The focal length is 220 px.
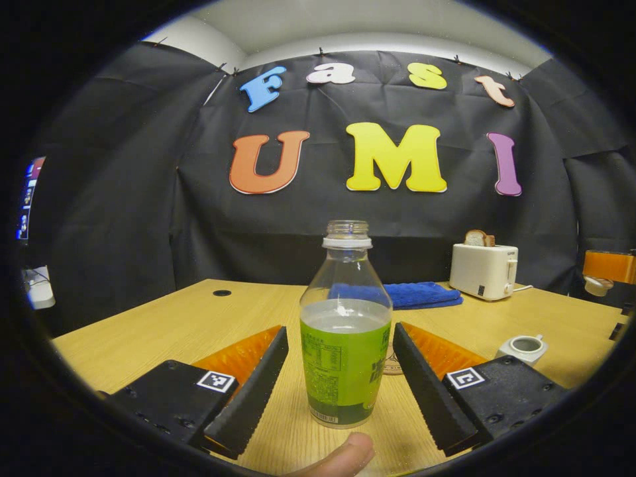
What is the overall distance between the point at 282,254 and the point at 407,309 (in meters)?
0.398

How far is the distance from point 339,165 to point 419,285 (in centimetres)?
46.9

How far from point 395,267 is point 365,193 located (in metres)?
0.268

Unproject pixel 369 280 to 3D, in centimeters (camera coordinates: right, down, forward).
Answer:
(2.7, 2.5, 10.8)

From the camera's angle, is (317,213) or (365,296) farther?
(317,213)

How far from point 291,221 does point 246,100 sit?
27.36 inches

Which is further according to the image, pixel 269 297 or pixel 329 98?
pixel 329 98

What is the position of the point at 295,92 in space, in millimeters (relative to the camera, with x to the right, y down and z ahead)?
(-111, -692, 684)

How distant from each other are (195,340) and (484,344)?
41.7 cm

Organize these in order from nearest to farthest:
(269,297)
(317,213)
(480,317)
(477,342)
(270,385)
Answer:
(270,385), (477,342), (480,317), (269,297), (317,213)

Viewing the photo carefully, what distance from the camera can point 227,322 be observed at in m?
0.324

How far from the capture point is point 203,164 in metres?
0.686

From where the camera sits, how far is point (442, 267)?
58.8 cm

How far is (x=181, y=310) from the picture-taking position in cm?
34.6

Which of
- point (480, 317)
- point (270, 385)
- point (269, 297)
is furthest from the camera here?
point (269, 297)

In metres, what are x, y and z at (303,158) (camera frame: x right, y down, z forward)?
(-0.051, -0.298, 0.646)

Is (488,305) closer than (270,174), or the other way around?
(488,305)

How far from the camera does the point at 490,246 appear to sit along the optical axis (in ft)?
1.418

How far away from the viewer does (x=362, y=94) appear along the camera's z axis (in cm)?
62.9

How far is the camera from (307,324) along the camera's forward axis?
106mm

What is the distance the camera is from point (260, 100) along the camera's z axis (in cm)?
70.9

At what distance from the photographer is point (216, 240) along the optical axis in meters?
0.669

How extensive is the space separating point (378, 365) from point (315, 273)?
0.528m
